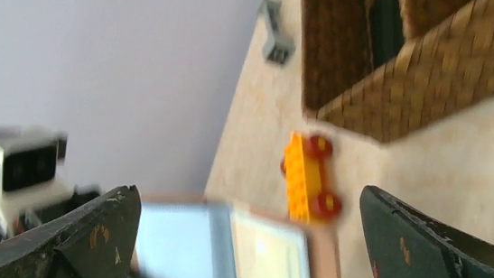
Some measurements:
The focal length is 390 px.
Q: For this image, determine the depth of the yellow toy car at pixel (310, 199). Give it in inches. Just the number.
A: 14.3
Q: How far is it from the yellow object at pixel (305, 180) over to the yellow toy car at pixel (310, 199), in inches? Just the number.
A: 0.8
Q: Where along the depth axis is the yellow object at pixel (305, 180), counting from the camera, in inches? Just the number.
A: 14.7
